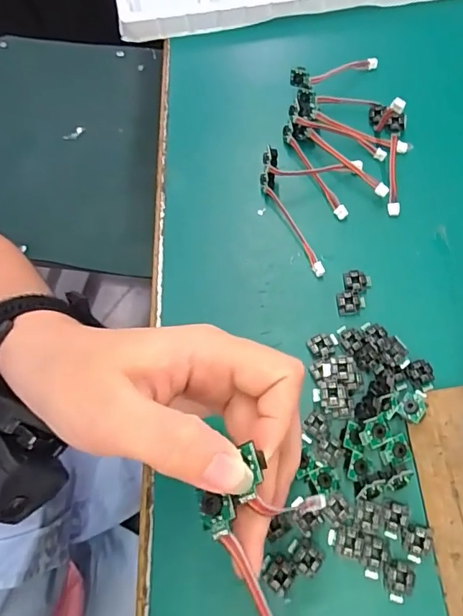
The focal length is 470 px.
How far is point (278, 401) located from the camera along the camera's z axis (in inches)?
7.07

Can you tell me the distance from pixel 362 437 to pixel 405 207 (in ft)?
0.545

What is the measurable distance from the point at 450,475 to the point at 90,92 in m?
0.771

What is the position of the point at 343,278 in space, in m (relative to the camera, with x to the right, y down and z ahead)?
(0.078, -0.022, 0.309)

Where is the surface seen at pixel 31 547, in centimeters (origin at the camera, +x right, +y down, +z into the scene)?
(-10.4, 12.7, 29.5)

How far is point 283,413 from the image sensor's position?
179 mm

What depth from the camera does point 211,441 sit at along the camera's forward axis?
169 millimetres

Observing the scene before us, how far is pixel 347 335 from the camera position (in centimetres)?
29.4

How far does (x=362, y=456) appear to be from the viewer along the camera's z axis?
0.270 meters

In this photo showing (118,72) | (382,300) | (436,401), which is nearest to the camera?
(436,401)

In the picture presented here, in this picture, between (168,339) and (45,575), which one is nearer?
(168,339)

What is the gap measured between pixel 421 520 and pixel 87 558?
253 mm

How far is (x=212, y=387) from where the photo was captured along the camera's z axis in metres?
0.190

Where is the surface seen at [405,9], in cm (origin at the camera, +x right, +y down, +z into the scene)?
(16.6, -28.3, 39.9)

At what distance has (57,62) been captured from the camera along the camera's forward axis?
32.04 inches

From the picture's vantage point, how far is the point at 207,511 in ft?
0.584

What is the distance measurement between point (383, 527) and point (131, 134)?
0.643 meters

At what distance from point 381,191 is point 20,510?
277 mm

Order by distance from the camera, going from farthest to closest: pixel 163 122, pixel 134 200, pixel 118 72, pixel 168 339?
pixel 118 72 → pixel 134 200 → pixel 163 122 → pixel 168 339

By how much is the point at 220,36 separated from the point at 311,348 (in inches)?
11.85

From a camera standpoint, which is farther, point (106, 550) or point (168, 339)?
point (106, 550)

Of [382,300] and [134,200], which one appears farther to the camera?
[134,200]

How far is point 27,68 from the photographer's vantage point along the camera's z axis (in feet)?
2.706
